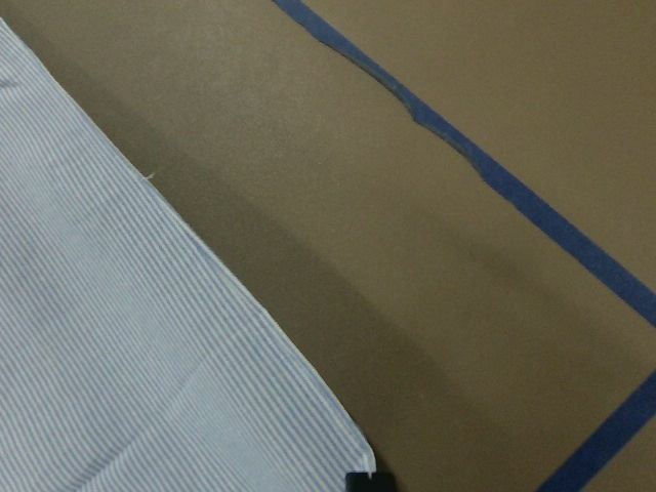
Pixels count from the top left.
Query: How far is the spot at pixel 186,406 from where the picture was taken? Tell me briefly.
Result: The camera is 0.20 meters from the spot at pixel 186,406.
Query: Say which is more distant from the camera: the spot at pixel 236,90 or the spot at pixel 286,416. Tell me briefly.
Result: The spot at pixel 236,90 is further away.
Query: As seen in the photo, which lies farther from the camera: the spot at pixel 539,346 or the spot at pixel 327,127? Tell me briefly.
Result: The spot at pixel 327,127 is deeper.
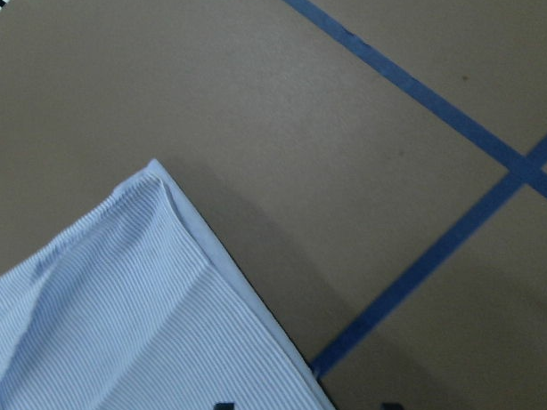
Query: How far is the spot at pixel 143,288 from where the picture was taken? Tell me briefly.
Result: The camera is 0.26 meters from the spot at pixel 143,288.
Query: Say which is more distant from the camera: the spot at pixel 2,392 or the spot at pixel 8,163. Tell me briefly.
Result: The spot at pixel 8,163 is further away.
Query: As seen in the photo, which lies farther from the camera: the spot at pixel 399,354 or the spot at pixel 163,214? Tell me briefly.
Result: The spot at pixel 163,214 is deeper.
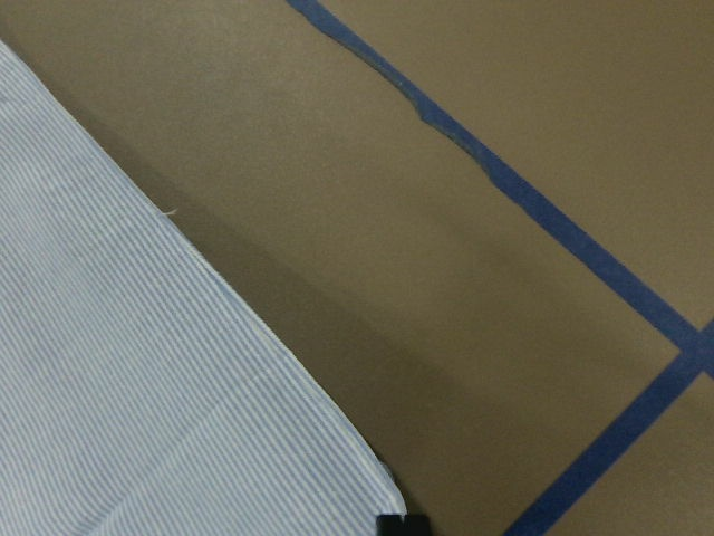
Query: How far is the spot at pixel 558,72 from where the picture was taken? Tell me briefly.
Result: The camera is 0.22 meters from the spot at pixel 558,72.
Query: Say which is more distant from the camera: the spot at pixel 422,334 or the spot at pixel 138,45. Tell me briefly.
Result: The spot at pixel 138,45 is further away.
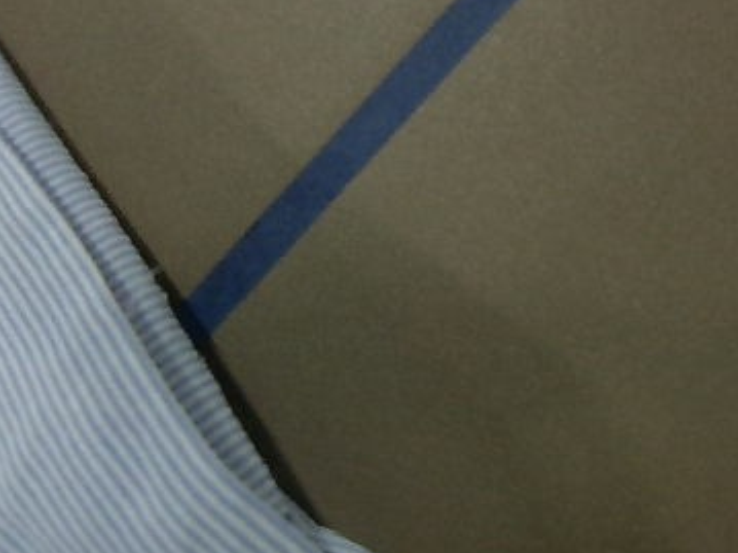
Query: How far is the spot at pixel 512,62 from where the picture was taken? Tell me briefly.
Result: The camera is 0.19 meters from the spot at pixel 512,62.
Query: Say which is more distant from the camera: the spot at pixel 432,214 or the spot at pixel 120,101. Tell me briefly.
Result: The spot at pixel 120,101 is further away.
